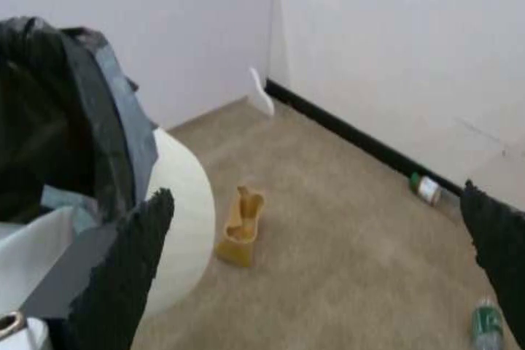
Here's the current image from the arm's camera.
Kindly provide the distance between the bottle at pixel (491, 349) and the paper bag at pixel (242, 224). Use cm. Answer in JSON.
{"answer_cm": 58.0}
